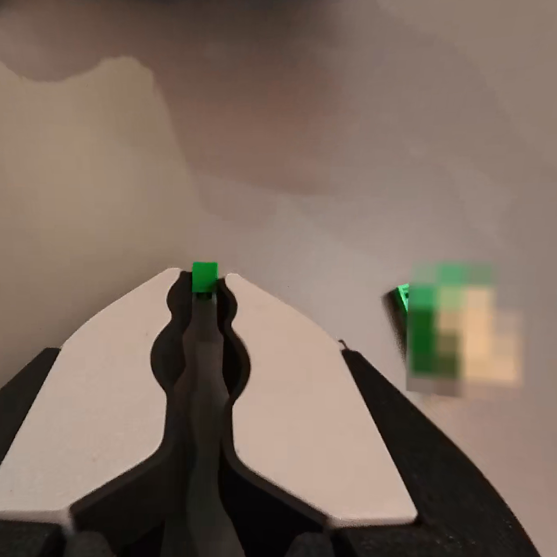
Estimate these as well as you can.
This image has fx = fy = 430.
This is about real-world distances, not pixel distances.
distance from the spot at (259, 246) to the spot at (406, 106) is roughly 9.9 centimetres
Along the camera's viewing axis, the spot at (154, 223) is 15.4 centimetres out.
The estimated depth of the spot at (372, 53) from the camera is 21.4 centimetres.
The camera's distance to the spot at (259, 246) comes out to 16.4 centimetres.
